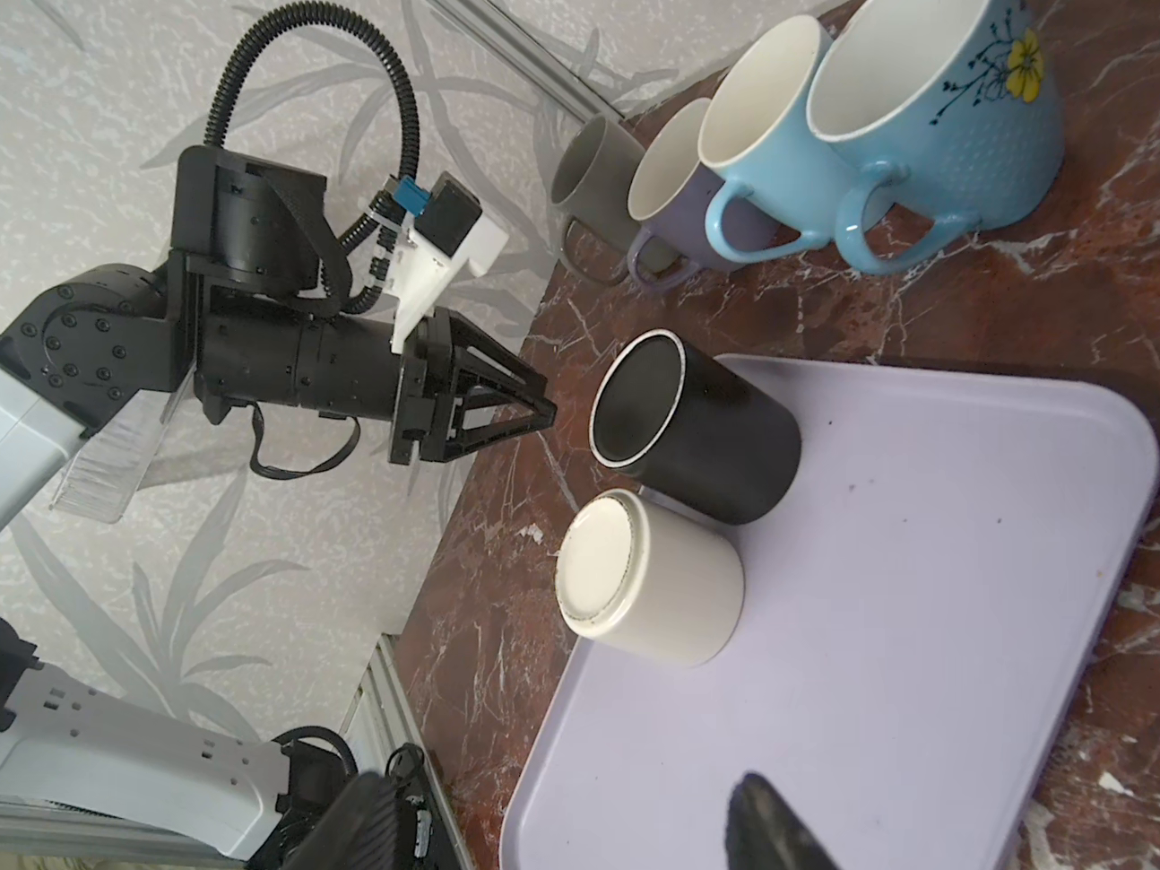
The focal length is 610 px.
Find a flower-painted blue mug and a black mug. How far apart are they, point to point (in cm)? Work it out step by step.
Flower-painted blue mug: at (934, 102), depth ≈ 24.3 cm
Black mug: at (689, 428), depth ≈ 31.7 cm
Gap across the image ≈ 14.5 cm
Depth gap = 31.7 - 24.3 = 7.4 cm
Distance = sqrt(gap across the image^2 + depth gap^2) = sqrt(14.5^2 + 7.4^2) = 16.3 cm
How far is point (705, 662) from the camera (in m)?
0.359
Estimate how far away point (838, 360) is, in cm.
36.0
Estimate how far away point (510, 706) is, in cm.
52.0
